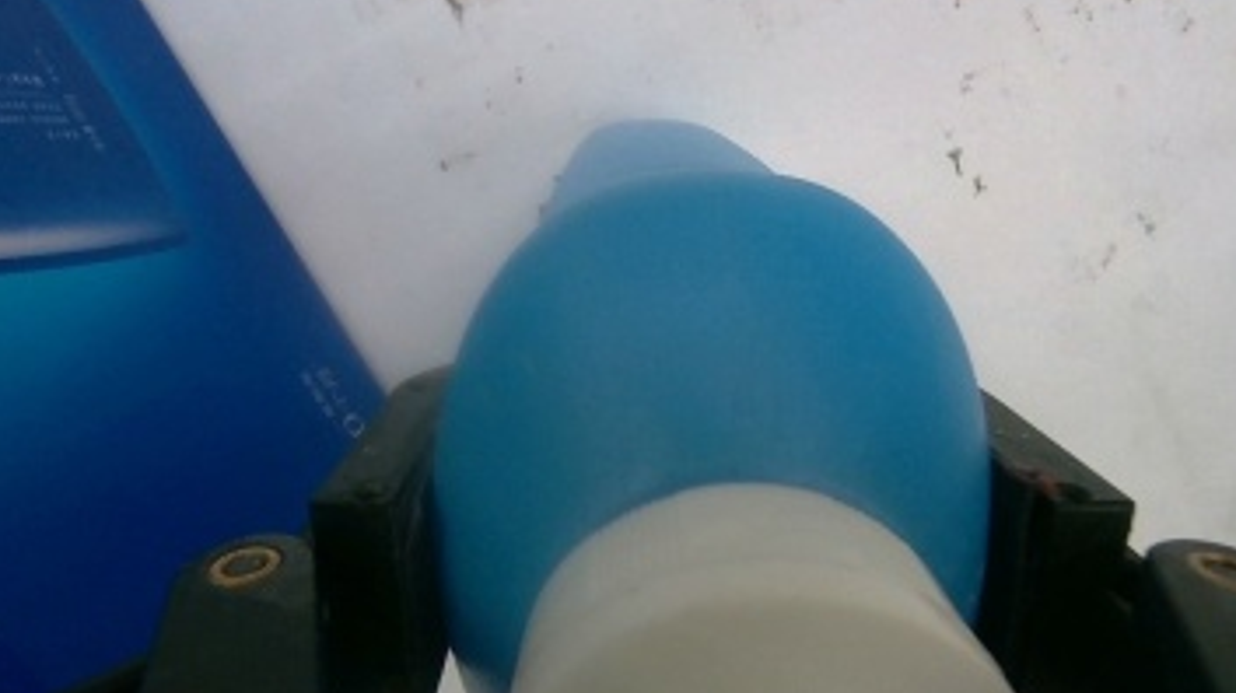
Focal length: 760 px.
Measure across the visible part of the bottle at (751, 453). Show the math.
True span ~ 5.8 cm
Opposite edges: (435, 455), (985, 452)
Apparent span = sqrt((985 - 435)**2 + (455 - 452)**2) = 550 px
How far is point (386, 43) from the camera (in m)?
0.20
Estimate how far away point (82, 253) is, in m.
0.14
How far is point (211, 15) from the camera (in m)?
0.20
